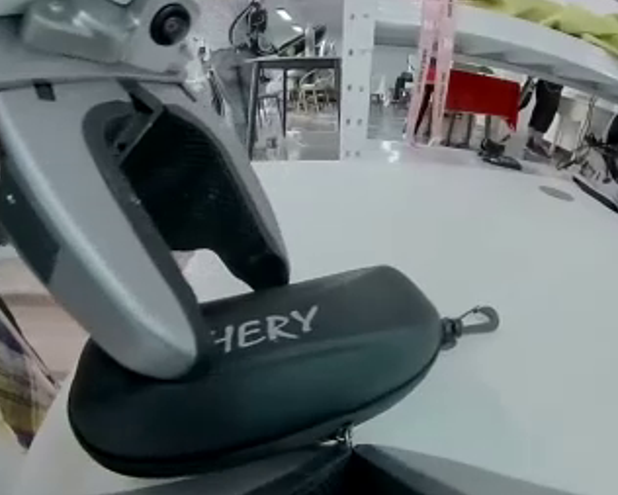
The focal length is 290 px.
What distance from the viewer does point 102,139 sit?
0.264ft

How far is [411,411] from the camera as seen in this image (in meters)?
0.129

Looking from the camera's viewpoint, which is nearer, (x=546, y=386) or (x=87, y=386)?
(x=87, y=386)

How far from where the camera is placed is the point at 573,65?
452mm

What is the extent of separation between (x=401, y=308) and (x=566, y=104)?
16.074 feet

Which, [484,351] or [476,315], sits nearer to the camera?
[484,351]

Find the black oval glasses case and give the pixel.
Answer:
(288, 366)

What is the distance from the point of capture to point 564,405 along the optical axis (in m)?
0.113

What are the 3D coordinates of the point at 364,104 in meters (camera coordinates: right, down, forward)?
(0.098, -0.271, 0.537)

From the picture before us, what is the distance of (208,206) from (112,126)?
6.4 cm

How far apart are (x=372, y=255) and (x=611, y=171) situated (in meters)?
1.040

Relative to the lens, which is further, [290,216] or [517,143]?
[517,143]

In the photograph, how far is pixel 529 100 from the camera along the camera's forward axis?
10.666ft

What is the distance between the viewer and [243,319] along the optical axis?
0.342ft

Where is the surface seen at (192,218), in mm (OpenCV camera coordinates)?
(-61, -16, 154)

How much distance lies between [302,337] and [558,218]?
399 millimetres

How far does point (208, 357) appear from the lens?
77 millimetres

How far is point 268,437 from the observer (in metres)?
0.074
